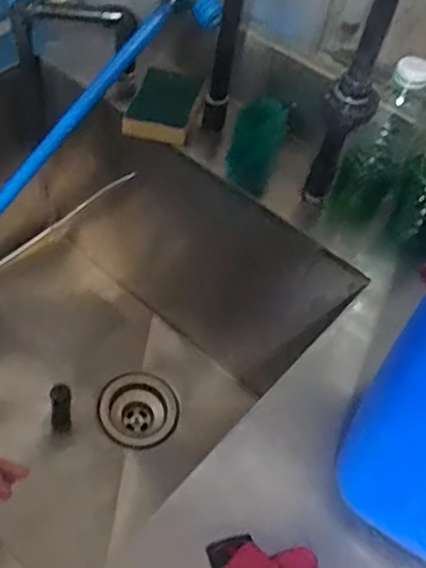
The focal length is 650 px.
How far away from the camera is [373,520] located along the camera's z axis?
19.66 inches

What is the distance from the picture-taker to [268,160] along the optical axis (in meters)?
0.746

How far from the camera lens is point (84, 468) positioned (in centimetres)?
88.9

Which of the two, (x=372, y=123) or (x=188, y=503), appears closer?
(x=188, y=503)

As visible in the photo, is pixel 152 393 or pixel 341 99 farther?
pixel 152 393

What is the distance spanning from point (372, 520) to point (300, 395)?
11.9cm

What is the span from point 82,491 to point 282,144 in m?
0.523

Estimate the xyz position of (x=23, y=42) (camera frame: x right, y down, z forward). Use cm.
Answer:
(-22.8, -29.1, 75.6)

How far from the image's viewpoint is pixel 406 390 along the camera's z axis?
417 millimetres

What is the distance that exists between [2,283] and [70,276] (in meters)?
0.114

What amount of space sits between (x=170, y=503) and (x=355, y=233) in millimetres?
370

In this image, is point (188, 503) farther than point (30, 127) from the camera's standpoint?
No

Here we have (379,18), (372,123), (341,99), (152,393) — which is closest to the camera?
(379,18)

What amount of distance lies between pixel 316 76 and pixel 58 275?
502 millimetres

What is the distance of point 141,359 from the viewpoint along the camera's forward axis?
3.101 feet

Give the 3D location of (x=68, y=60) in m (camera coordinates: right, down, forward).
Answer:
(-0.184, -0.284, 0.804)

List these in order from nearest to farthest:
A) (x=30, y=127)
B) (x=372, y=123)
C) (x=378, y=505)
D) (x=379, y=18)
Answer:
1. (x=378, y=505)
2. (x=379, y=18)
3. (x=372, y=123)
4. (x=30, y=127)

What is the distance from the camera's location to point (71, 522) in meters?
0.859

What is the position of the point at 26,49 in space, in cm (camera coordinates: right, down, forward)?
(-22.7, -28.6, 76.6)

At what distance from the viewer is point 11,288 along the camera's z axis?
3.300 ft

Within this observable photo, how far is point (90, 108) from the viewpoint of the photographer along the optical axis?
750mm

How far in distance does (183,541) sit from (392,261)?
382mm

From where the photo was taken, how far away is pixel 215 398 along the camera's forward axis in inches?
37.36
